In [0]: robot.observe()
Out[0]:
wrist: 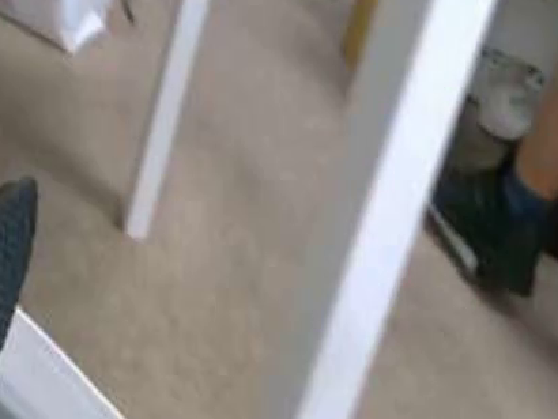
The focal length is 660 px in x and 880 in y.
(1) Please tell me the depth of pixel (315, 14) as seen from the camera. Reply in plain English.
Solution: From the lens, pixel (315, 14) is about 2.32 m away.
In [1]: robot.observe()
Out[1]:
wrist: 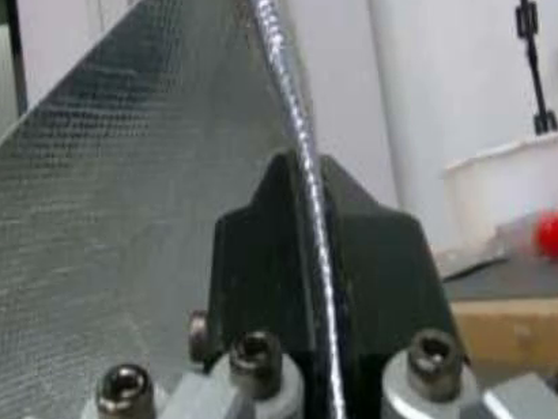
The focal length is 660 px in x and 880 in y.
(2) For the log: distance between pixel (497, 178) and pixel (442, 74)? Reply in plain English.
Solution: The vector from pixel (497, 178) to pixel (442, 74) has a length of 0.68 m.
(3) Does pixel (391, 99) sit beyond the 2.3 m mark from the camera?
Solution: no
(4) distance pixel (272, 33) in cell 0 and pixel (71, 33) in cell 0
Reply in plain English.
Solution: Straight-line distance, pixel (272, 33) in cell 0 to pixel (71, 33) in cell 0: 0.78 m.
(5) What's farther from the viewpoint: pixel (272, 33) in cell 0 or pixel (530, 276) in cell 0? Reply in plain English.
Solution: Between pixel (272, 33) in cell 0 and pixel (530, 276) in cell 0, the object deeper in the scene is pixel (272, 33) in cell 0.
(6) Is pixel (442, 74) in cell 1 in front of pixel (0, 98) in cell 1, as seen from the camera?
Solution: yes
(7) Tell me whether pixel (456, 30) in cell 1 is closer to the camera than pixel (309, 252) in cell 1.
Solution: no
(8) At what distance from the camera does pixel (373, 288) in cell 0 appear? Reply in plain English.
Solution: Pixel (373, 288) in cell 0 sits 0.29 m from the camera.
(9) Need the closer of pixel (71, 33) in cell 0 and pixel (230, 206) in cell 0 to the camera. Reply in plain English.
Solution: Between pixel (71, 33) in cell 0 and pixel (230, 206) in cell 0, the one closer to the camera is pixel (230, 206) in cell 0.
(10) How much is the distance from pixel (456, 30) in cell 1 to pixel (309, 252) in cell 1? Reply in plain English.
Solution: The real-world distance between pixel (456, 30) in cell 1 and pixel (309, 252) in cell 1 is approximately 1.32 m.
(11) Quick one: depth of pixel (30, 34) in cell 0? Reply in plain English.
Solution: The distance from the camera to pixel (30, 34) in cell 0 is 1.21 m.
